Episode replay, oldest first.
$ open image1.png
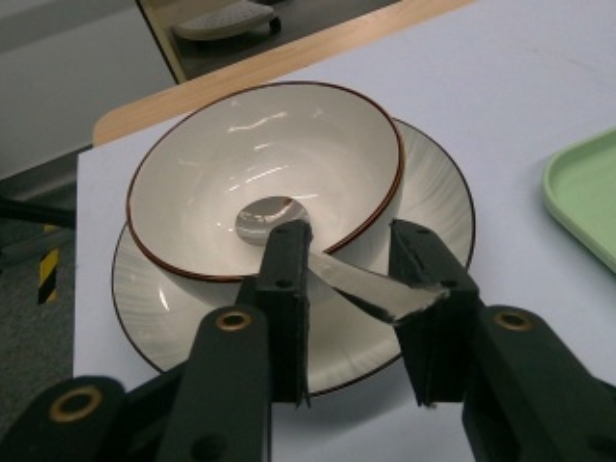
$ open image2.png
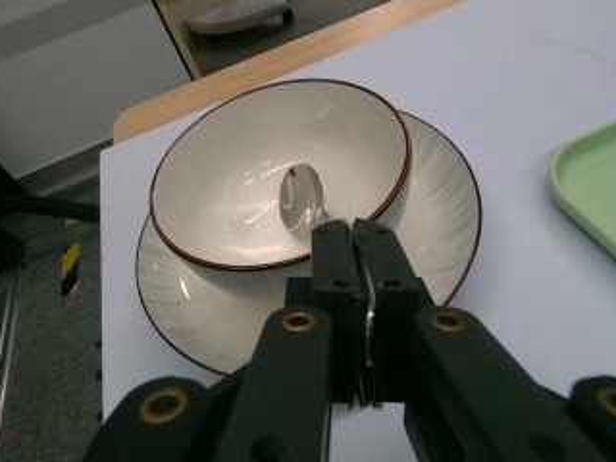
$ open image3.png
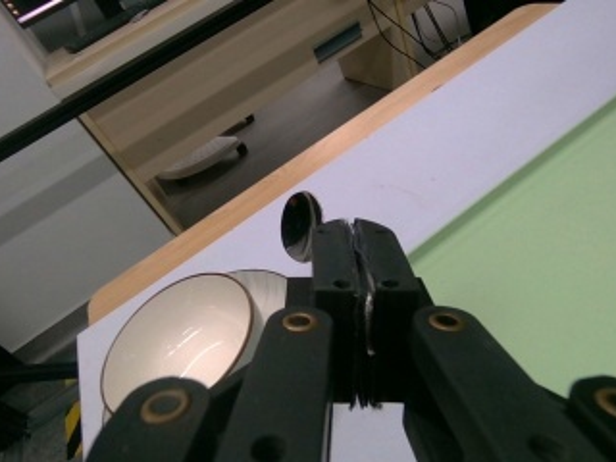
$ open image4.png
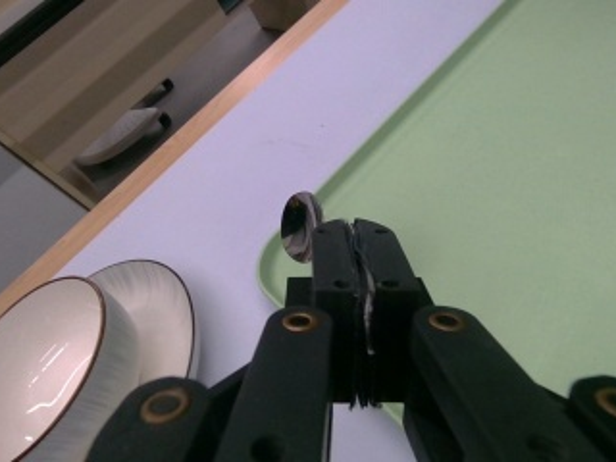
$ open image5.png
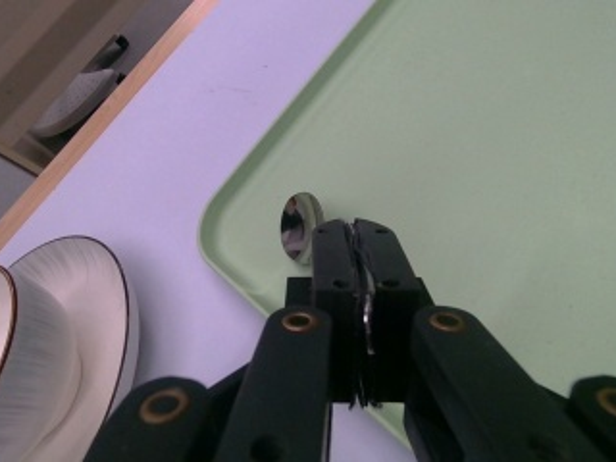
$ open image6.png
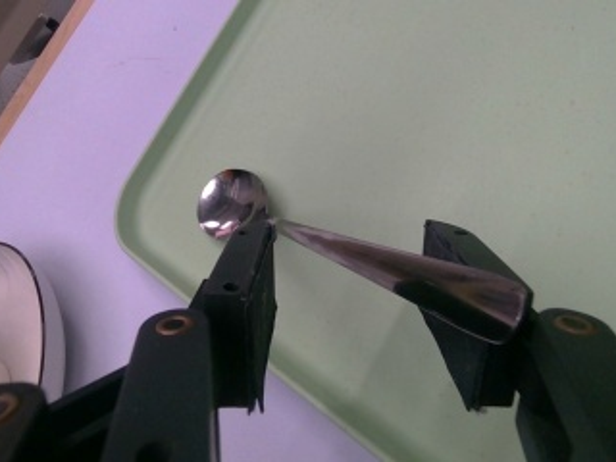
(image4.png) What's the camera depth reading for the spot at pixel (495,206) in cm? 24.7 centimeters.
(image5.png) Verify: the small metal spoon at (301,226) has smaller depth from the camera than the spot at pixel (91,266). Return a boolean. True
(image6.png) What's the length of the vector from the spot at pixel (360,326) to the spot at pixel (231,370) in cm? 9.0 centimeters.
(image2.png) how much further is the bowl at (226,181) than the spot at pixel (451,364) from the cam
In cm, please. 15.4 centimeters.
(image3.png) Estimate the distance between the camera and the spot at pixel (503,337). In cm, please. 26.7 centimeters.
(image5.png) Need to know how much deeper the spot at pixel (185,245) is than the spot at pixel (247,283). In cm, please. 4.1 centimeters.
